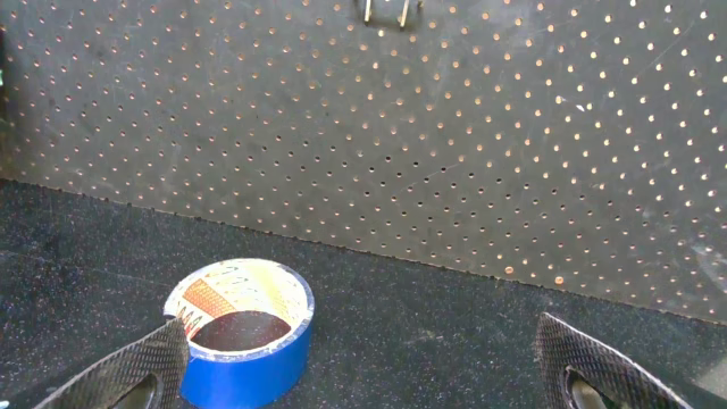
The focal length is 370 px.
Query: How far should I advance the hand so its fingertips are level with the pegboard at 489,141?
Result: Approx. 24.1 centimeters
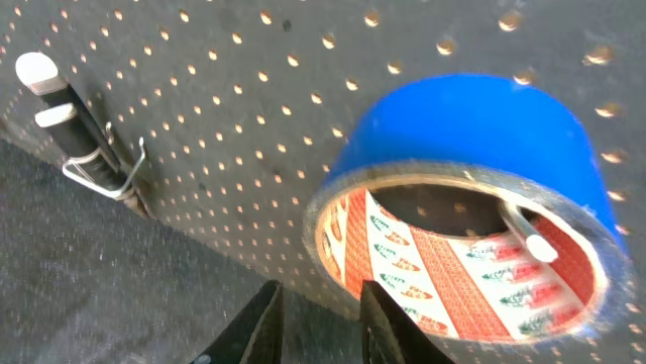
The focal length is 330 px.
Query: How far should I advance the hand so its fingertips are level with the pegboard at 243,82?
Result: Approx. 8.4 centimeters
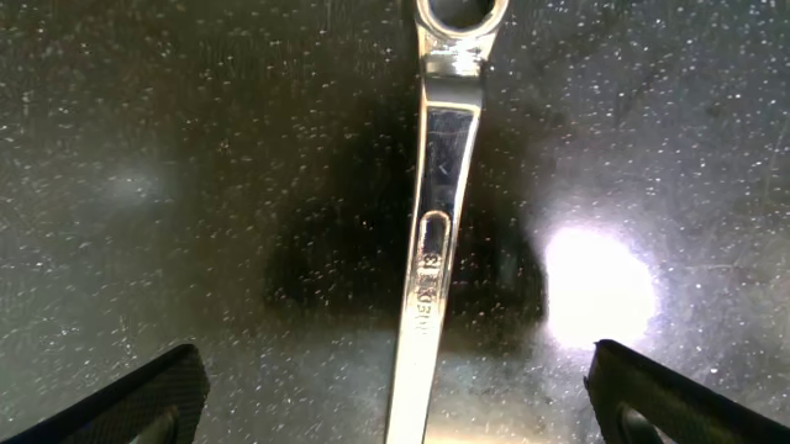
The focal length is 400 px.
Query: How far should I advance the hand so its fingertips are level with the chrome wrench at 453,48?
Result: Approx. 4.1 centimeters
